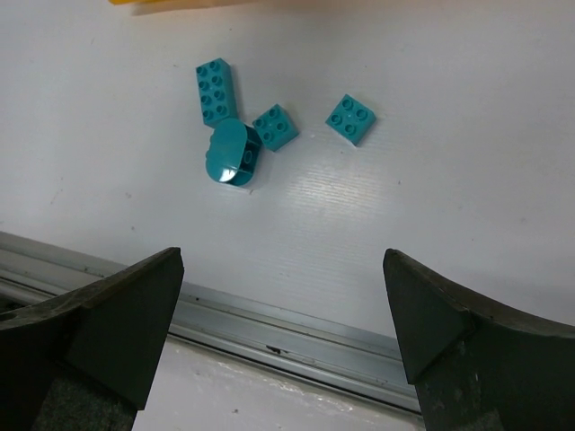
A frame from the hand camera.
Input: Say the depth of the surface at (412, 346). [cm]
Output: Looks like 11.5 cm.
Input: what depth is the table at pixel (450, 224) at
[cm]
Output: About 29.5 cm.
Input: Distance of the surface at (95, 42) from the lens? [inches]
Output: About 17.6 in.
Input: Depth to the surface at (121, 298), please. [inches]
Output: Somewhere near 3.9 in.
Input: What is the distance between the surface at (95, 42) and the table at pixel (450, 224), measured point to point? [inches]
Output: About 18.7 in, straight-line.
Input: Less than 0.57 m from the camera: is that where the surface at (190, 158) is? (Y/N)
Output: Y
